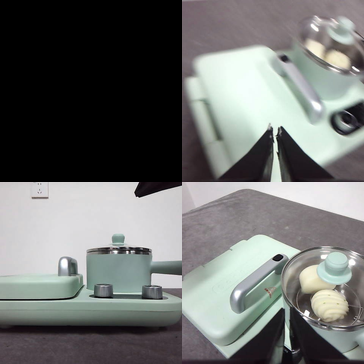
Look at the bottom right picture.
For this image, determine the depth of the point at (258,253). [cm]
40.1
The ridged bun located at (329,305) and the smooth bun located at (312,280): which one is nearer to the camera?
ridged bun
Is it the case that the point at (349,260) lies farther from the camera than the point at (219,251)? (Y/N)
N
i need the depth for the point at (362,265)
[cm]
27.7
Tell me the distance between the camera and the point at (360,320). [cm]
25.9
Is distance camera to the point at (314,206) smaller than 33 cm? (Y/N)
N
